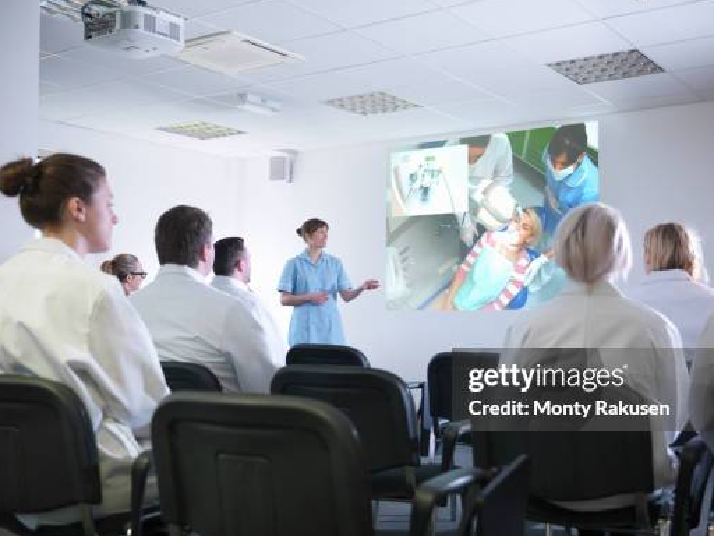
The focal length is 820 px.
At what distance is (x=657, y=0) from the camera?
420 centimetres

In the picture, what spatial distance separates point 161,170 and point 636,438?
6.86 metres

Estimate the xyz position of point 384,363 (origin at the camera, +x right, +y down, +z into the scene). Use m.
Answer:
(0.26, 0.91, 7.77)

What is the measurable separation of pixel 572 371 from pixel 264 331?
1.07m

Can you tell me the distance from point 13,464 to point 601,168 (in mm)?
5651

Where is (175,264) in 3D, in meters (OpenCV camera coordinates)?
(-0.64, -0.01, 2.91)

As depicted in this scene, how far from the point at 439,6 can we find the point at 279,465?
136 inches

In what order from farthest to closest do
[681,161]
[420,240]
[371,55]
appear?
[420,240]
[681,161]
[371,55]

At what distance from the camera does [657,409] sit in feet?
6.79

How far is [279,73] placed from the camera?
568cm

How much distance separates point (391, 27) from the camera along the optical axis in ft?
15.4

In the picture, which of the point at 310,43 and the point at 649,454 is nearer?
the point at 649,454

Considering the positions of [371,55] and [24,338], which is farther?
[371,55]

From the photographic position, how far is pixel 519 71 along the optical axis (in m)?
5.51

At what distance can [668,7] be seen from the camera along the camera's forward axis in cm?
429

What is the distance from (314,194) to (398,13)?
4.00 m

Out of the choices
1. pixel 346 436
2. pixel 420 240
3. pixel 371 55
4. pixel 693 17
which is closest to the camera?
pixel 346 436

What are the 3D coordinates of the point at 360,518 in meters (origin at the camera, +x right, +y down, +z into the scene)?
(0.01, 0.43, 1.39)

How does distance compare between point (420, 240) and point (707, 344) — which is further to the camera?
point (420, 240)

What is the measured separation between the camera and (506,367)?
2272 mm

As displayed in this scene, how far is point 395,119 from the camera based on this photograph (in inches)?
274

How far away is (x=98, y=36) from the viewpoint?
4133mm

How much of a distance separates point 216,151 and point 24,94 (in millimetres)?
5794
